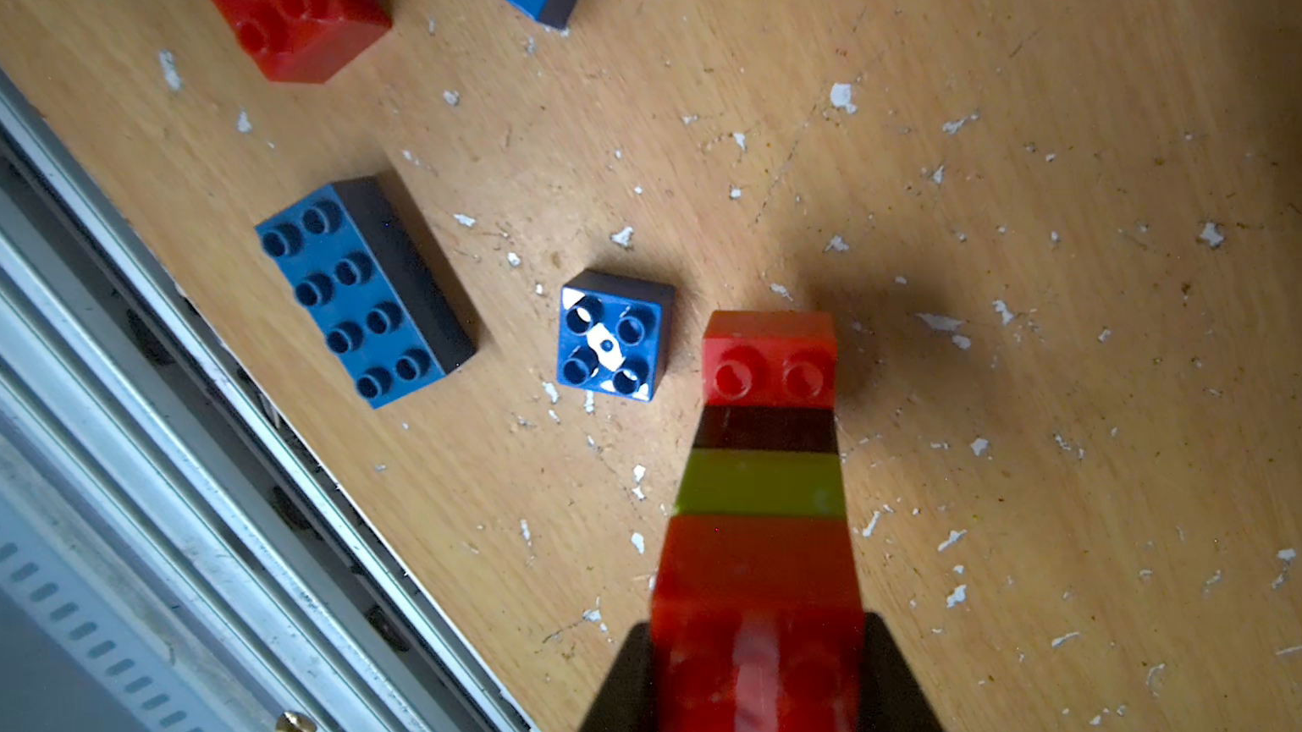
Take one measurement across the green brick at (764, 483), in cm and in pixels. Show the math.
True size ≈ 3.0 cm
Edges: (681, 481), (842, 486)
Apparent size = √((842 - 681)² + (486 - 481)²) = 161 px
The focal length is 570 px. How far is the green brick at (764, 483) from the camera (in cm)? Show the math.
Distance = focal length · true size / apparent size = 570 · 3.0 / 161 = 10.6 cm
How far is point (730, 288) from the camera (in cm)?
18.6
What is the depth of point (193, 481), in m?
0.229
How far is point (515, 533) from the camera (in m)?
0.226
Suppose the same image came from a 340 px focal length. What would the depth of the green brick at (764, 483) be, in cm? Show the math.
Distance = focal length · true size / apparent size = 340 · 3.0 / 161 = 6.3 cm
